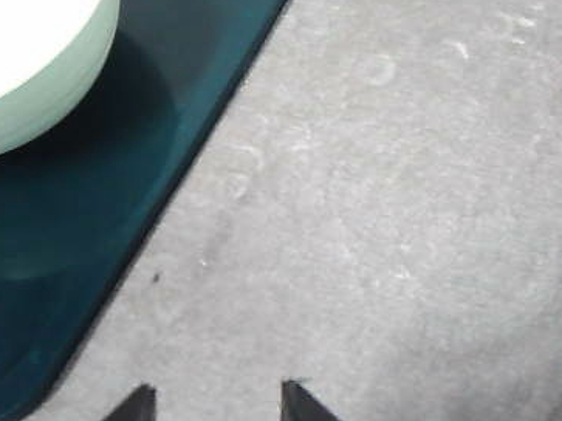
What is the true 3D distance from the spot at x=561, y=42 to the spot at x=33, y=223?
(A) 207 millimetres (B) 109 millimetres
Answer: A
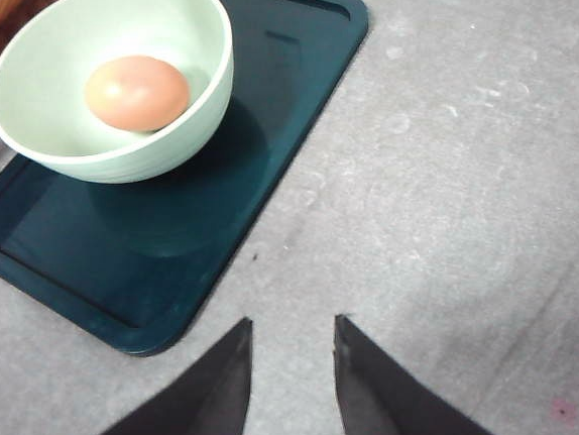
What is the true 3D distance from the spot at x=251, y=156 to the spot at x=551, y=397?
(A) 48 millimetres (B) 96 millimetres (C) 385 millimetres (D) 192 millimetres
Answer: D
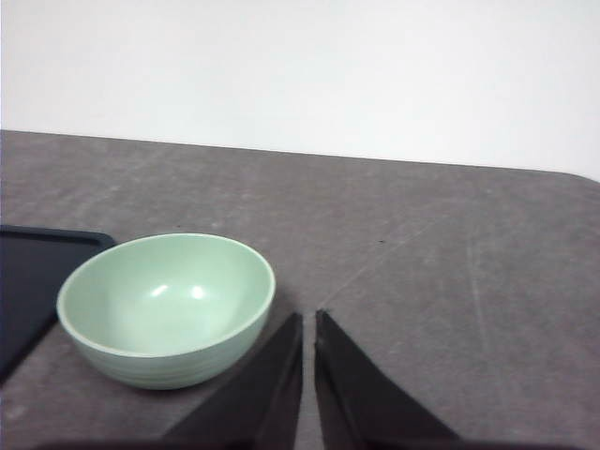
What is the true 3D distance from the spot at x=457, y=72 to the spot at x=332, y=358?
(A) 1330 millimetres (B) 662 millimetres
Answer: B
